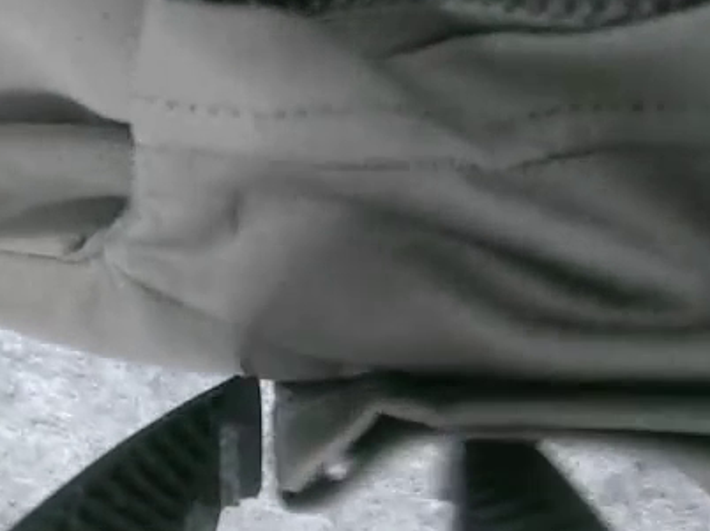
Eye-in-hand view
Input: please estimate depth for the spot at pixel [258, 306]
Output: Around 11.7cm
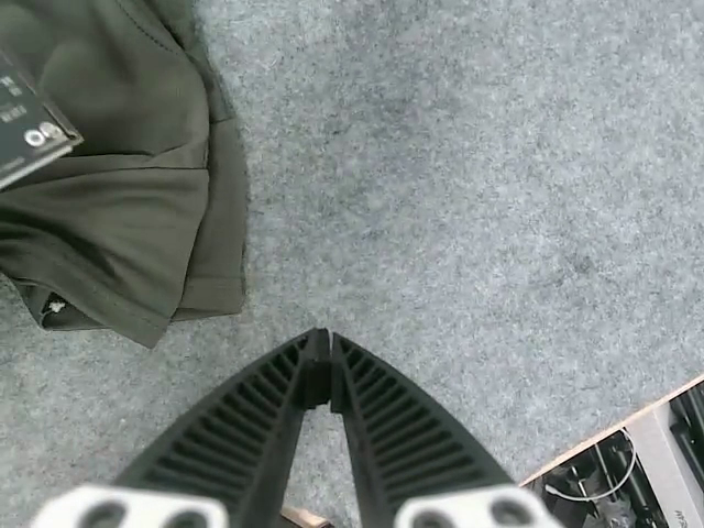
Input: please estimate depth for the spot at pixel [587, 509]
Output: Around 106.6cm
